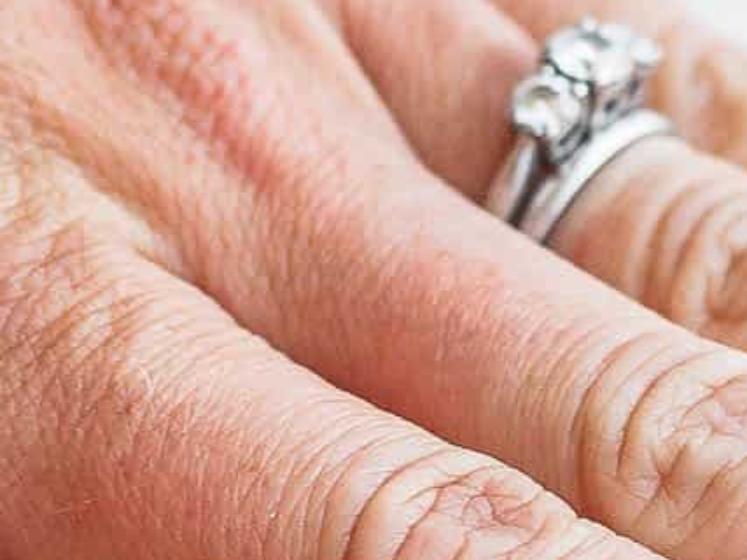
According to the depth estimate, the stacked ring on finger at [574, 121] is 37 cm from the camera.
